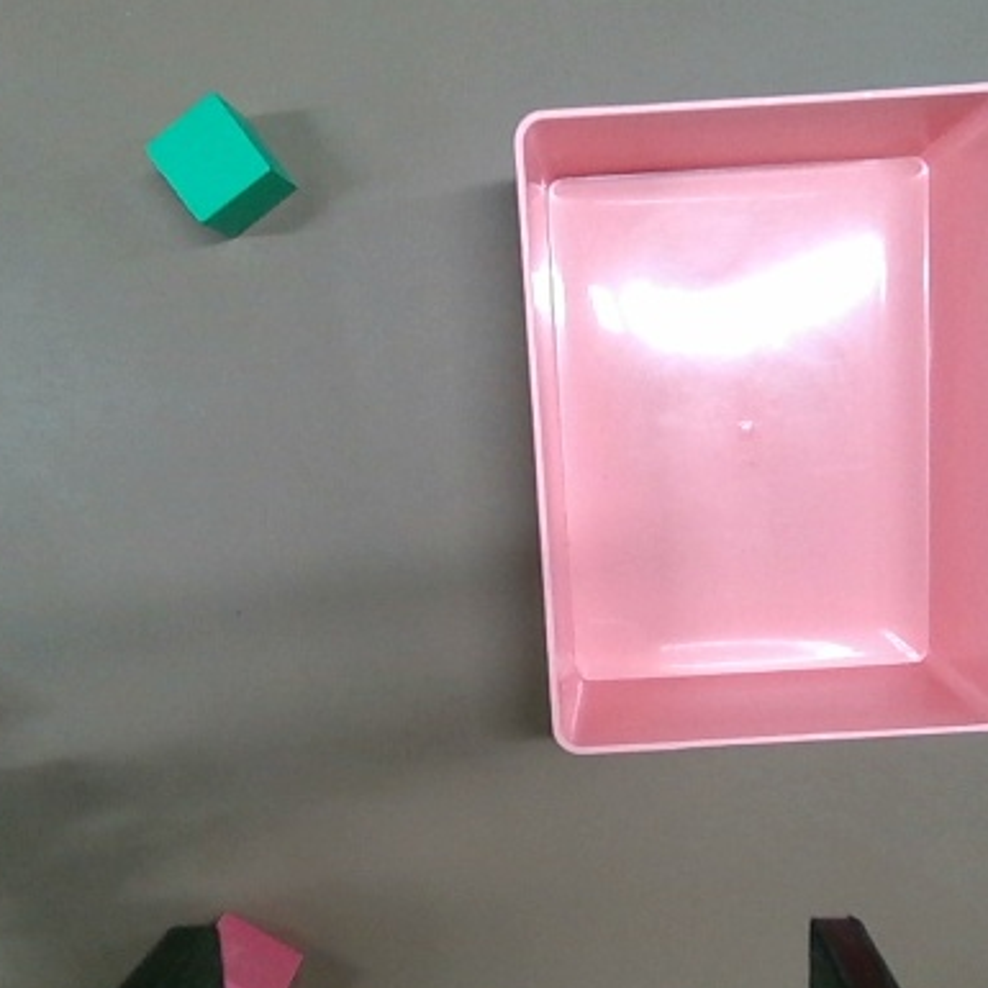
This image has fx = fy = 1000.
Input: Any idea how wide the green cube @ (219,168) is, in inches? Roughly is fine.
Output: About 2 inches
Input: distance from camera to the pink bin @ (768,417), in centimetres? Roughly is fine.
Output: About 59 centimetres
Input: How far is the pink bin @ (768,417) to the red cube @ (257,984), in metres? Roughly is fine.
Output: About 0.47 metres
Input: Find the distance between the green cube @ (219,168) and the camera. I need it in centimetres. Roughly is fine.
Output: About 52 centimetres
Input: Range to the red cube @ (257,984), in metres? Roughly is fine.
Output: About 0.61 metres
